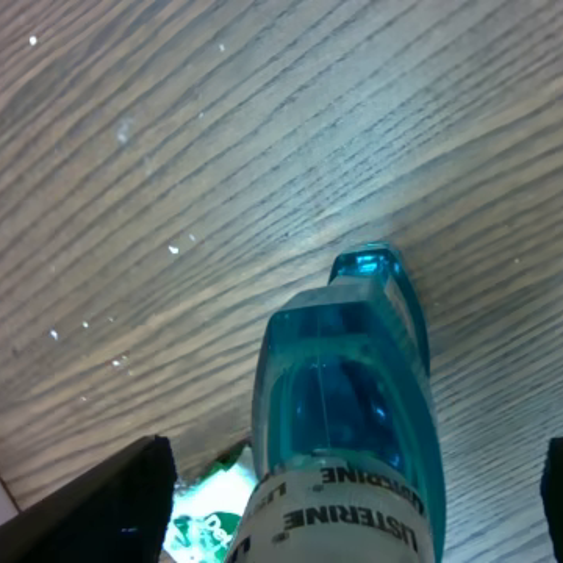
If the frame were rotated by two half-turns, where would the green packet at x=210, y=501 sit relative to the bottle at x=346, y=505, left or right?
left
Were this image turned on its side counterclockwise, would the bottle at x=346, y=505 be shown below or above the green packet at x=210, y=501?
above
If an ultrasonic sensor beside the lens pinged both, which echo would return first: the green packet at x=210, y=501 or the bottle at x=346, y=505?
the bottle
